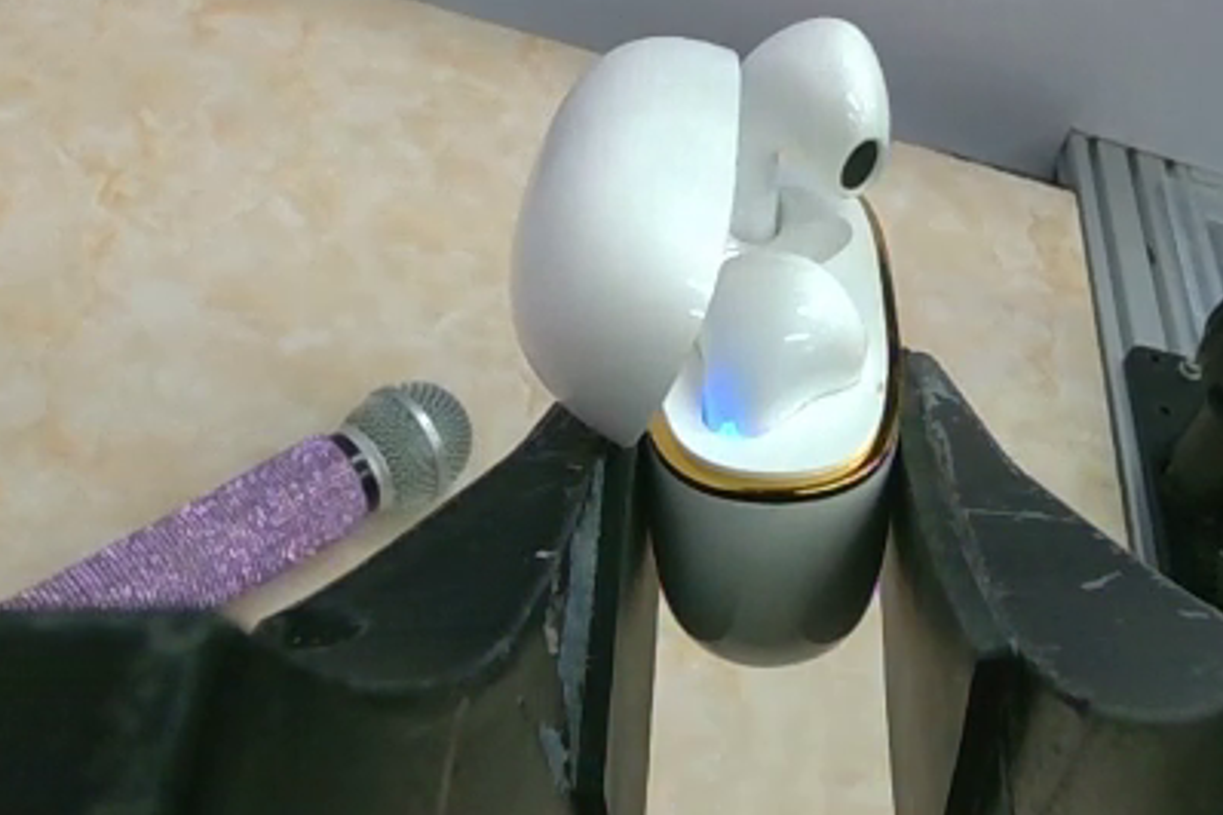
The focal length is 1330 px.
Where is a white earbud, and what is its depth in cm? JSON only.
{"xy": [786, 338], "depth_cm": 11.1}
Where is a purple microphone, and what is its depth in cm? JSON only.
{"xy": [234, 537], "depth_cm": 48.3}
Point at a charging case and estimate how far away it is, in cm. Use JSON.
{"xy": [767, 513], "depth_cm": 10.9}
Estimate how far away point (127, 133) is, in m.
0.68
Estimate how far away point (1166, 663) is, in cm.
7.4
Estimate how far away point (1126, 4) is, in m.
0.86
